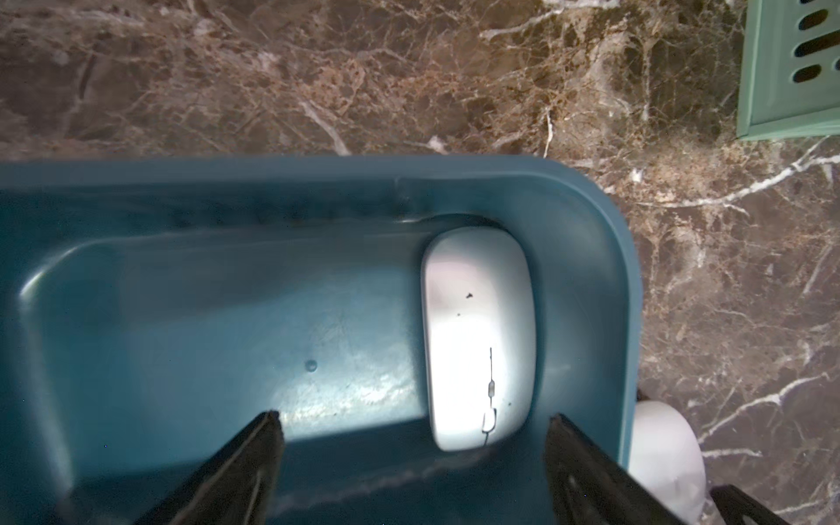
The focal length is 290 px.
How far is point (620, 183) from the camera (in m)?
0.168
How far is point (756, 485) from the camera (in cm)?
23.8
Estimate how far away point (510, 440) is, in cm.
16.7
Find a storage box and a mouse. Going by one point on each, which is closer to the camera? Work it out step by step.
Storage box: at (590, 218), depth ~ 9.8 cm
Mouse: at (477, 336), depth ~ 13.6 cm
Comparison: 9.8 < 13.6
Closer to the camera: storage box
